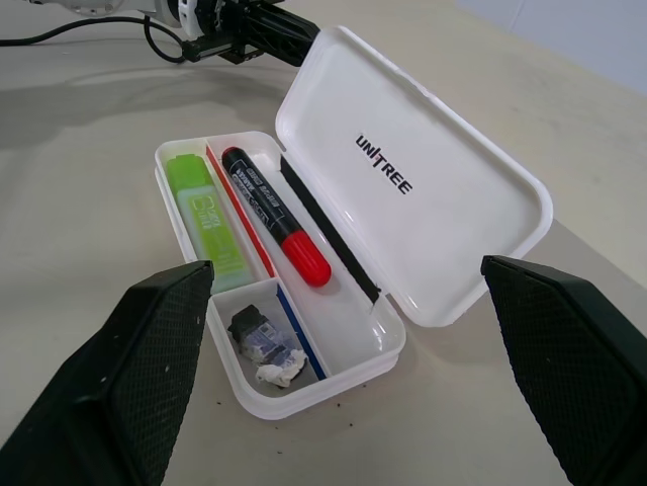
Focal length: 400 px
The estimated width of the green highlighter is 0.02 meters.
